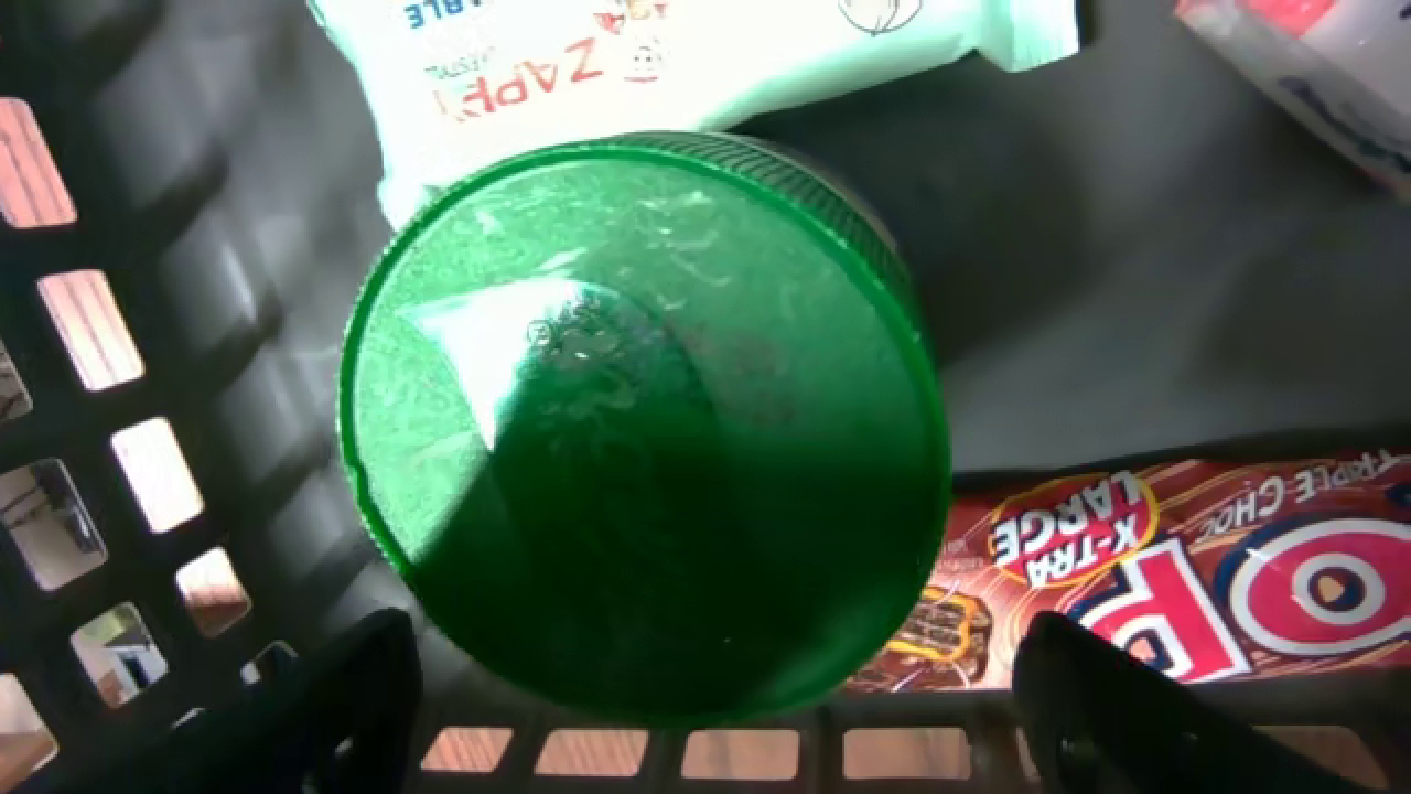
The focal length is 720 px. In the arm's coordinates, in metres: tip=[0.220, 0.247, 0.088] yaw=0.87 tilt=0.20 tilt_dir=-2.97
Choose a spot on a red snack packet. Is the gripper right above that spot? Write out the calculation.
Red snack packet: pixel (1226, 563)
Going straight down, the gripper lands at: (704, 651)
Offset right in the picture ≈ 0.092 m
Offset up in the picture ≈ -0.008 m (measured parallel to the ground, though from here the point appears above the landing spot)
Picture right, in the arm's axes = (cos(yaw), sin(yaw)) = (cos(0.87), sin(0.87)) = (0.645, 0.764)
Picture up, in the arm's axes = (-sin(yaw), cos(yaw)) = (-0.764, 0.645)
Move = offset right × picture right + offset up × picture up = 0.092 × (0.645, 0.764) + (-0.008) × (-0.764, 0.645) = (0.065, 0.065) m
New position = tip + move = (0.220, 0.247) + (0.065, 0.065) = (0.285, 0.312) m
Distance to move = √(0.065² + 0.065²) = 0.092 m
Lined up (within 0.02 m)? 0.092 ≥ 0.02, so no
